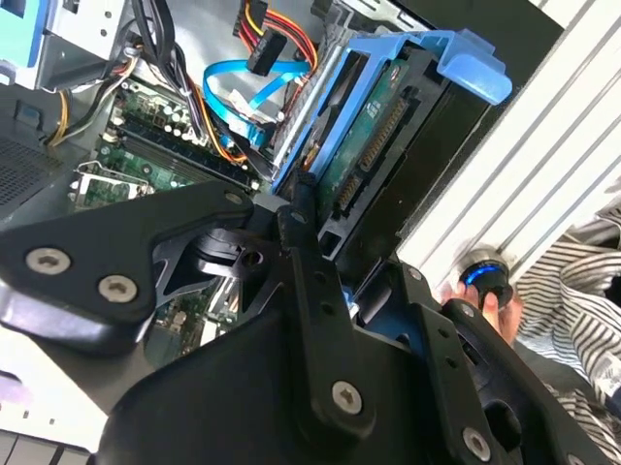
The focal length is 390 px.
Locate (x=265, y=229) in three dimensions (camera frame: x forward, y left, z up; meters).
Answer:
(0.118, 0.013, 0.001)

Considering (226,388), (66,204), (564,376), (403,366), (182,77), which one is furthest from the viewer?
(564,376)

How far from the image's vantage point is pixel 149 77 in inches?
14.31

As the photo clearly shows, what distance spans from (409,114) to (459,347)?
2.56 inches

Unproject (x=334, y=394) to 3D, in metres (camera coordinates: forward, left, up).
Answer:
(0.063, -0.004, -0.027)

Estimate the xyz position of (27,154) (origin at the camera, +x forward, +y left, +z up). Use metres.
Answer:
(0.345, 0.255, 0.069)

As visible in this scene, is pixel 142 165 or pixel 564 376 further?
pixel 564 376

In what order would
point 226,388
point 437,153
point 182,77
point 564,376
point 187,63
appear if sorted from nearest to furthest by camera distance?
point 226,388, point 437,153, point 182,77, point 187,63, point 564,376

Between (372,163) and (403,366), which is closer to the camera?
(403,366)

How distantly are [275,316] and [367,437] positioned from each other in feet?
0.098

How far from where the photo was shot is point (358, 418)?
0.061 metres

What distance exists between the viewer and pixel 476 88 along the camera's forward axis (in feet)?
0.336

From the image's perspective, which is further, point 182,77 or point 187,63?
point 187,63

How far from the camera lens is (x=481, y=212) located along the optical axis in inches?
18.41

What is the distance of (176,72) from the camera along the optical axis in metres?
0.300

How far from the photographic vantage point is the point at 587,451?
0.080 meters

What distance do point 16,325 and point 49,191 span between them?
13.06 inches

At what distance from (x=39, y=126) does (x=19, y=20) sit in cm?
21.8

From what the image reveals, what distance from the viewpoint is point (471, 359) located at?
10.6 cm

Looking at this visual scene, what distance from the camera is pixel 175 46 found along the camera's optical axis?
0.296m

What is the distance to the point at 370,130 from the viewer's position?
123mm

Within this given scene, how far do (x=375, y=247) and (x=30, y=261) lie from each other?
0.311ft

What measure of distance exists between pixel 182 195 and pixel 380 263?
6.8 cm
